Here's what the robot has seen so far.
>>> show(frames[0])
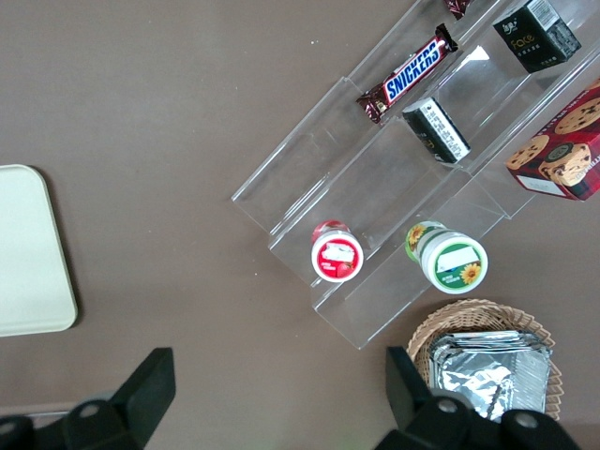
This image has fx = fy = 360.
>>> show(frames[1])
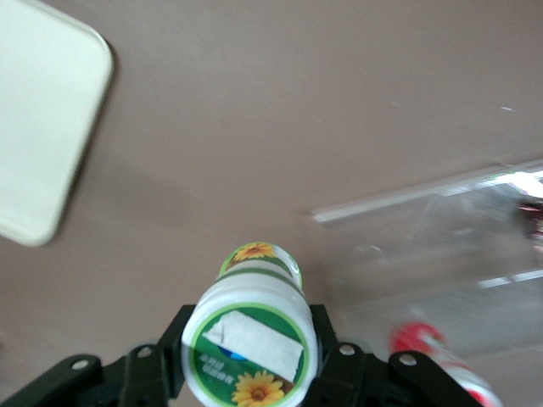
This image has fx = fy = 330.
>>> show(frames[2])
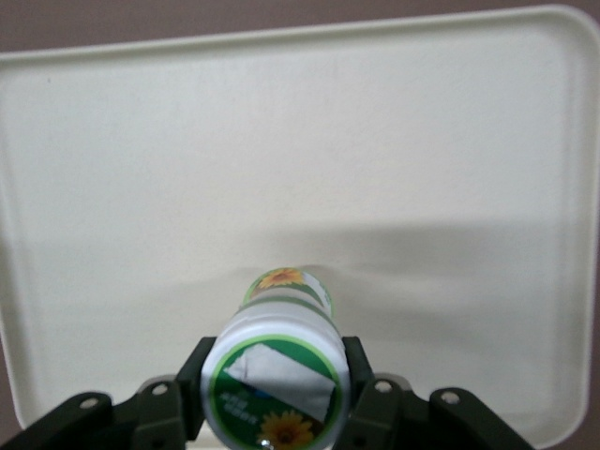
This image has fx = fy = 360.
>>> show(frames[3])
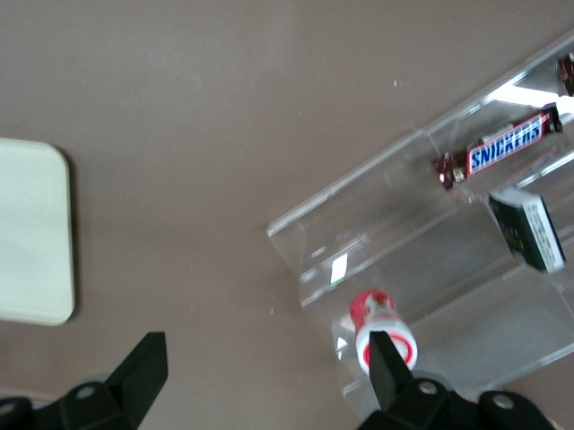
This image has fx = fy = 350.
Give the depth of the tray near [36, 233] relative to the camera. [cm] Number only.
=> 48.6
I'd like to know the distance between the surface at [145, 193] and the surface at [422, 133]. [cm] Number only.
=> 37.2
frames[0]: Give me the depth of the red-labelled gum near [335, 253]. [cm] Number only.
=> 38.4
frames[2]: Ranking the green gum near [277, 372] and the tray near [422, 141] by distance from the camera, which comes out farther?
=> tray
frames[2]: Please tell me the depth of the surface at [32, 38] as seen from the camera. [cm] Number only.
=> 22.4
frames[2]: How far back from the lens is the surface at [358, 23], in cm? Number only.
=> 21.3
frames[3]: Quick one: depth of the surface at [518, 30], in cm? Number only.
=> 40.2
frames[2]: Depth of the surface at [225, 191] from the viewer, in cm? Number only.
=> 23.1
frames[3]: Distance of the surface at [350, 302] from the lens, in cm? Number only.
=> 48.9
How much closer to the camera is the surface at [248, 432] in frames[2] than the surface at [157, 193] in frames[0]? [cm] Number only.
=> 41.8
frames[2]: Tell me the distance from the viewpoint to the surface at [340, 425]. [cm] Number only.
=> 12.1
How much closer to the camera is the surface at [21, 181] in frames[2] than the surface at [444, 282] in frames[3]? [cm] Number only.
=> 23.8
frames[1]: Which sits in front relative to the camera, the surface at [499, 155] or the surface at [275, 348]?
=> surface at [275, 348]
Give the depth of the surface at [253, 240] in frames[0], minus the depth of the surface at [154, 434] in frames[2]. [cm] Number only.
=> 47.4
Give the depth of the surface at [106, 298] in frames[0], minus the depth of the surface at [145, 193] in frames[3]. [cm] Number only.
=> 10.5
